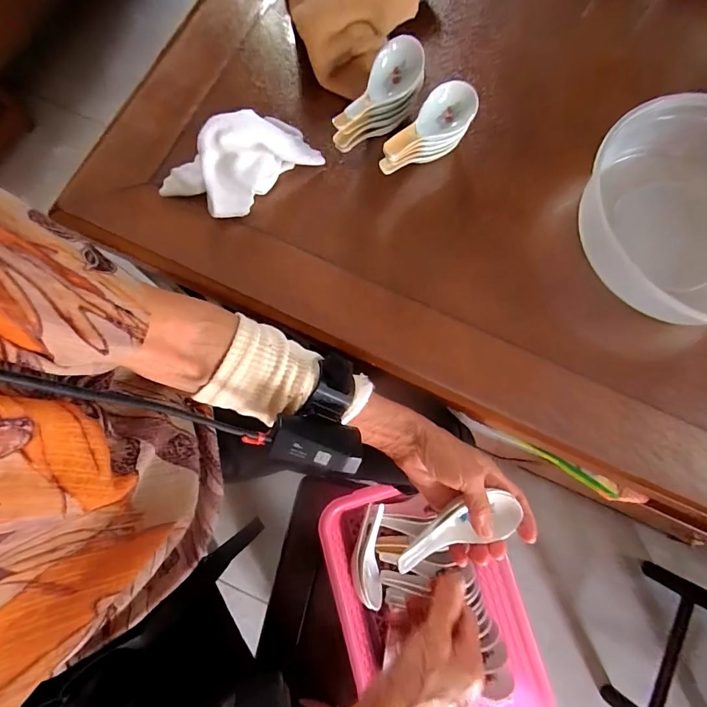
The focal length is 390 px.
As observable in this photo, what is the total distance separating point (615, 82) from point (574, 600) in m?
0.99

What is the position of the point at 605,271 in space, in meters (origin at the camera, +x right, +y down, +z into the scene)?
(0.270, -0.087, 0.413)

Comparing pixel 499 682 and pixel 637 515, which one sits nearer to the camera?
pixel 499 682

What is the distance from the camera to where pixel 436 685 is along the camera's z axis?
0.900ft

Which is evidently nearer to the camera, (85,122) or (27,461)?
(27,461)

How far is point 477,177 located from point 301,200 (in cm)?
19.9

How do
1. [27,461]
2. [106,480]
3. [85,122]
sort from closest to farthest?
[27,461] → [106,480] → [85,122]

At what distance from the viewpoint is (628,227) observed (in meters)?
0.42

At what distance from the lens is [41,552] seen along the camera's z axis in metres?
0.25

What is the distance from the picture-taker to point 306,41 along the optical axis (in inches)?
16.29

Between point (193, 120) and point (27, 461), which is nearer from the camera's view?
point (27, 461)

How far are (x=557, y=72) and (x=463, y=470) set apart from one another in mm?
662

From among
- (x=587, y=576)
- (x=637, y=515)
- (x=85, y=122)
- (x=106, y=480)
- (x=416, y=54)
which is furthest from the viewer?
(x=85, y=122)

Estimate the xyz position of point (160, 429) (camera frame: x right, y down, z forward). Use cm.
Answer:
(-17.2, 6.8, 34.4)

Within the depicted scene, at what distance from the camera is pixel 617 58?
62.1 centimetres

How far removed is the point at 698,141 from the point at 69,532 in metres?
0.69

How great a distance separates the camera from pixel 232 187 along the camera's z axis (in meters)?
0.37

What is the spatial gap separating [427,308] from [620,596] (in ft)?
2.74

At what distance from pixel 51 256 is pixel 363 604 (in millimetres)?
511

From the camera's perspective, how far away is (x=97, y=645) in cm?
34.8

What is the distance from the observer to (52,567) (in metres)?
0.26

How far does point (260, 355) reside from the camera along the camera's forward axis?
0.965ft

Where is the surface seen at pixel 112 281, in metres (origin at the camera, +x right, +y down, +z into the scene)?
(-0.141, -0.042, 0.225)
